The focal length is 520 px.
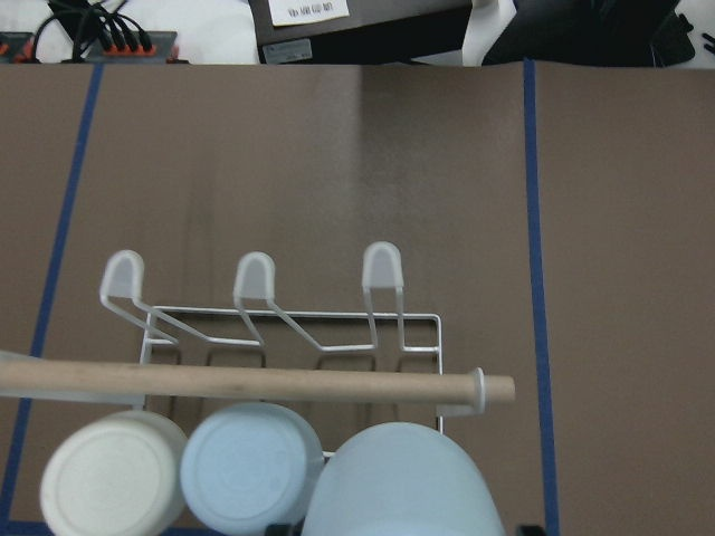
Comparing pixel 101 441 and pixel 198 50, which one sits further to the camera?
pixel 198 50

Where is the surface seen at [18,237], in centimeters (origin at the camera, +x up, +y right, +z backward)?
(2.5, -28.9, -43.8)

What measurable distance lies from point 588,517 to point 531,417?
3.02 inches

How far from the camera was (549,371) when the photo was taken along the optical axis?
39.4cm

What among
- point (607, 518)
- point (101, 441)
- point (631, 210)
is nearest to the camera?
point (101, 441)

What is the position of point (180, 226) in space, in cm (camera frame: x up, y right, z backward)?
(3.4, -15.1, -43.6)

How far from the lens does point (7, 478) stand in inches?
15.13

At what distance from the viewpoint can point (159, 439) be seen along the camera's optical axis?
0.245 metres

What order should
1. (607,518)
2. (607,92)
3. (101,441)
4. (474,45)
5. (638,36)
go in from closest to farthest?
(101,441), (607,518), (607,92), (638,36), (474,45)

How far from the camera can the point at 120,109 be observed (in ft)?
1.540

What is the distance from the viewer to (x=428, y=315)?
0.405 meters

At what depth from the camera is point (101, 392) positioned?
0.759ft

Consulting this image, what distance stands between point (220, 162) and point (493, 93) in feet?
0.820

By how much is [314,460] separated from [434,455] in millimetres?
104

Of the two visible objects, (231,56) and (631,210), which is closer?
(631,210)

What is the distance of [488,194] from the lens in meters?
0.435

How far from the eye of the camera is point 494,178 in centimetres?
44.0

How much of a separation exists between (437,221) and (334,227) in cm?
8.6

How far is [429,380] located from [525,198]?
0.258 metres

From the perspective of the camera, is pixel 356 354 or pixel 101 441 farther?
pixel 356 354

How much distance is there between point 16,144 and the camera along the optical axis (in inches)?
18.23

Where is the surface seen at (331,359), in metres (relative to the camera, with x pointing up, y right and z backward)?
(-0.072, -0.021, -0.400)

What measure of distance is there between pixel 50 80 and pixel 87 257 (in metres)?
0.183
